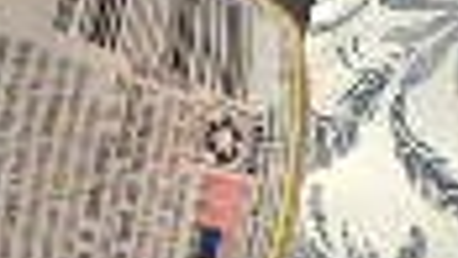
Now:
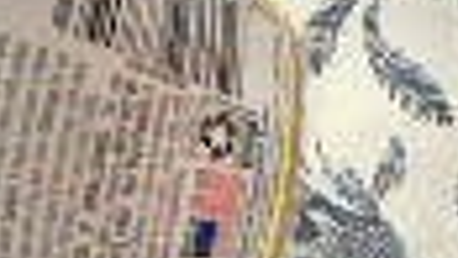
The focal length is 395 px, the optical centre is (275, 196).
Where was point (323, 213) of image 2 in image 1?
out of view
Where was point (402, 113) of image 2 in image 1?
[423, 202]
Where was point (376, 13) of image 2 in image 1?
[403, 102]
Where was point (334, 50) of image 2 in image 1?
[361, 133]
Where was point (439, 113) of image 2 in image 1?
out of view
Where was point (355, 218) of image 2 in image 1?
out of view
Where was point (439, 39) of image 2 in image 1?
out of view
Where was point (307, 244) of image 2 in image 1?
out of view
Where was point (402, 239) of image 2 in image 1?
out of view
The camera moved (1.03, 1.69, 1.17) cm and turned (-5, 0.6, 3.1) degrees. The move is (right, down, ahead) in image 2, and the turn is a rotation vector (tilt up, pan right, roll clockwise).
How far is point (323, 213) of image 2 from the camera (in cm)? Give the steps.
In image 1: out of view, so can't triangulate
Estimated depth ≈ 15.5 cm
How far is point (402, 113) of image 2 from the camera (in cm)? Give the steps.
In image 1: (423, 202)
Lens distortion: too large to triangulate
Estimated depth ≈ 13.9 cm
